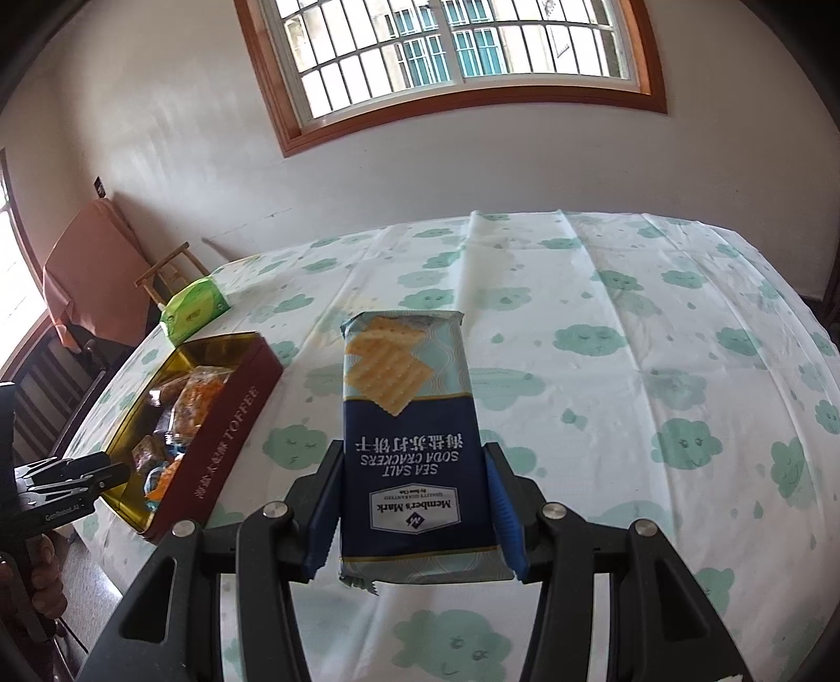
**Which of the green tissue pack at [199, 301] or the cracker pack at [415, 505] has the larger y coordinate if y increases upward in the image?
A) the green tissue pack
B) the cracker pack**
A

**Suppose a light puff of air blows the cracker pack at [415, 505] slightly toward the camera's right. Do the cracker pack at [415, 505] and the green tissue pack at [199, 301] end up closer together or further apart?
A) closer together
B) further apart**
B

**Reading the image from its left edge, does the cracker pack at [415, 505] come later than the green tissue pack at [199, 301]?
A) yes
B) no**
A

